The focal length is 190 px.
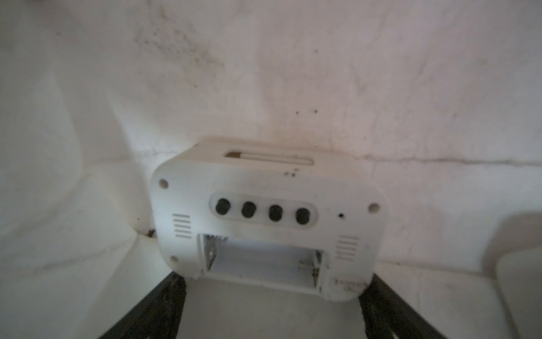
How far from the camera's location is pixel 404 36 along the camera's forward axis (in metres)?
0.067

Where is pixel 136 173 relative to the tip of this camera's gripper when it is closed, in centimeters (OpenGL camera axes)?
(-7.0, 4.9, -0.5)

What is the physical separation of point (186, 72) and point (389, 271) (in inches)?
5.37

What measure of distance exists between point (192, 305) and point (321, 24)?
0.133 m

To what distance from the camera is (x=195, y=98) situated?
8.3cm

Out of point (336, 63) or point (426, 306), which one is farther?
point (426, 306)

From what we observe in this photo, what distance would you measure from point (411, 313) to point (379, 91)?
0.249 feet

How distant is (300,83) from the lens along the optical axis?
7.7 cm

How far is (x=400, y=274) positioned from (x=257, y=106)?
4.34 inches

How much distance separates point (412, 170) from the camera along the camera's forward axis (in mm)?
84

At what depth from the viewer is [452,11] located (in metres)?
0.063

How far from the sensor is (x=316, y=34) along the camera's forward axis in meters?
0.070

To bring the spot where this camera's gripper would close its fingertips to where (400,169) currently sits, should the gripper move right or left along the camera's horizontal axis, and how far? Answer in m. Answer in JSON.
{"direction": "right", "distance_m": 0.058}

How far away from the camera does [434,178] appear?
0.275 ft

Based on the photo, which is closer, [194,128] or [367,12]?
[367,12]

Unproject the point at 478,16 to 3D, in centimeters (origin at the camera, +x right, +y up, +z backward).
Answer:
(7.0, 4.8, -6.3)

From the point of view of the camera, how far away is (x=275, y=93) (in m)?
0.079

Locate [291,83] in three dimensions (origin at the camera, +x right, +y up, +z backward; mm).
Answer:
(9, 33, -77)

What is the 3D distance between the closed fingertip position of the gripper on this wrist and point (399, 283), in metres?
0.069

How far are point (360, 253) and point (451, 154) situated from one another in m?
0.056

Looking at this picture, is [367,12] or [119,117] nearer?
[367,12]

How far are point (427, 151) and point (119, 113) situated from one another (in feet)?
0.453

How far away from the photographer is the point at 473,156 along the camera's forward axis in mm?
78

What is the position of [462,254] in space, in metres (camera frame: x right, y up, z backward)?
(0.100, -0.041, -0.098)
